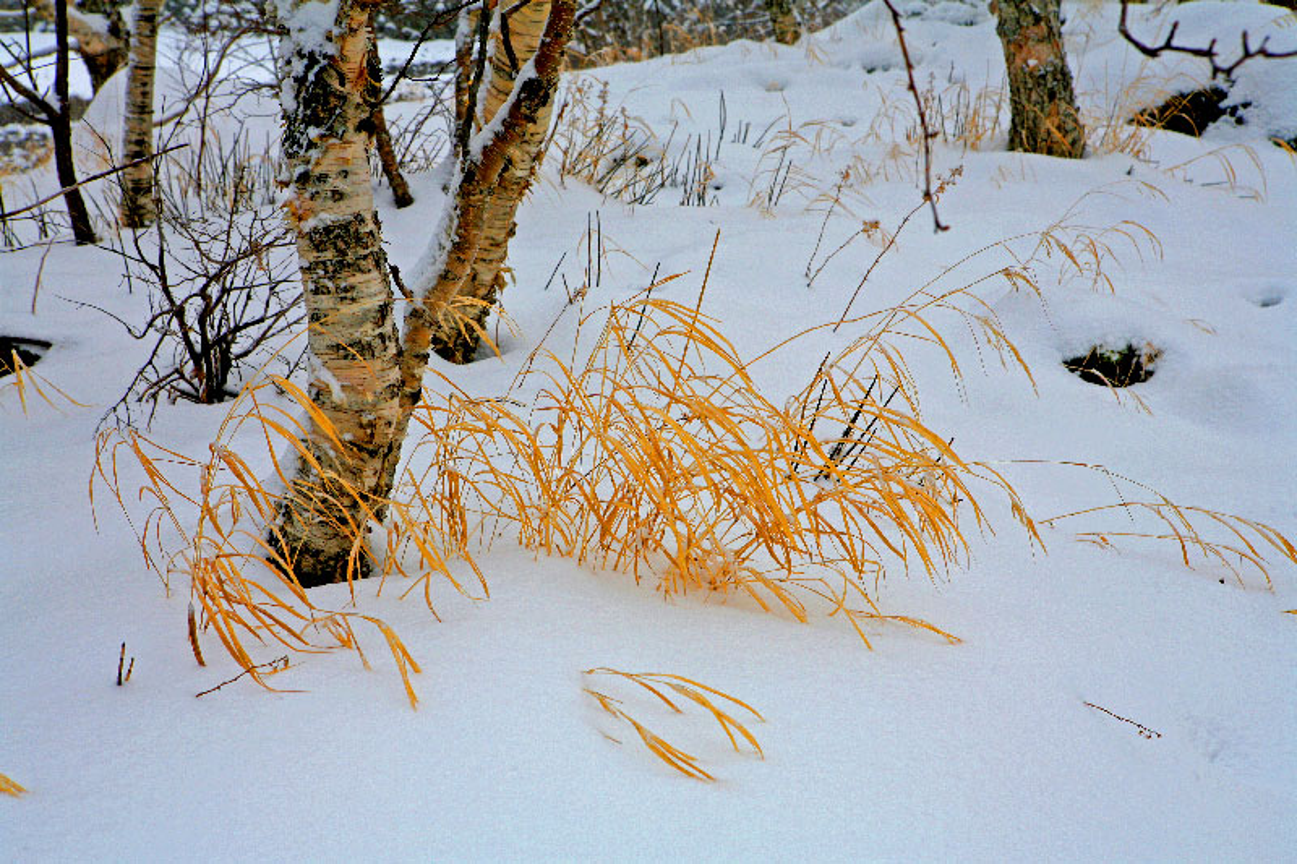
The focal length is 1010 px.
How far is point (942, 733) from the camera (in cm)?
105.5
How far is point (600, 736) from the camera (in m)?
0.995
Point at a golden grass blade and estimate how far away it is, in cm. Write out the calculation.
Pixel: (686, 692)
Edges: (582, 673), (764, 754)
Size in pixels = sqrt((764 - 582)^2 + (754 - 673)^2) = 199 px
True size ≈ 20.1 cm
Distance from the camera = focal length * true size / size in pixels = 1010 * 20.1 / 199 = 102.0 cm
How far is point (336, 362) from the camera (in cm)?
122.6
